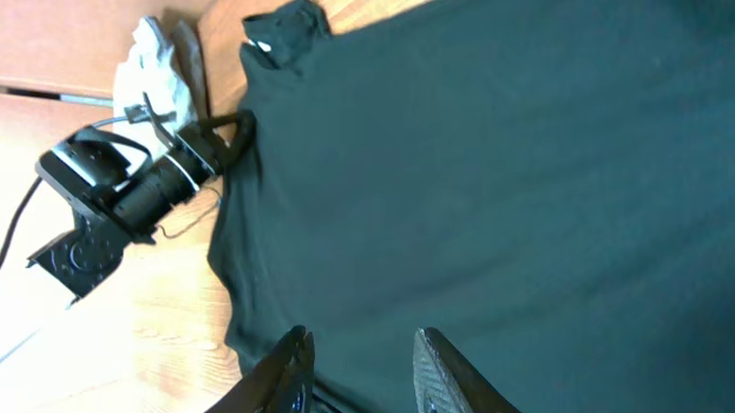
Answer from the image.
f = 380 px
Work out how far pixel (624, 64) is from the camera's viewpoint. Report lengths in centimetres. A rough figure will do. 24 centimetres.
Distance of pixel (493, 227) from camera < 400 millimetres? Yes.
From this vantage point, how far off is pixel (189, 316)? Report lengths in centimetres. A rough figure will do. 68 centimetres.
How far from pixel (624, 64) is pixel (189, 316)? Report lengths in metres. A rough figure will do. 0.71 metres.
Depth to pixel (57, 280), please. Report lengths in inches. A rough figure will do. 14 inches.
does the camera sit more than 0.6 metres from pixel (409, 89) No.
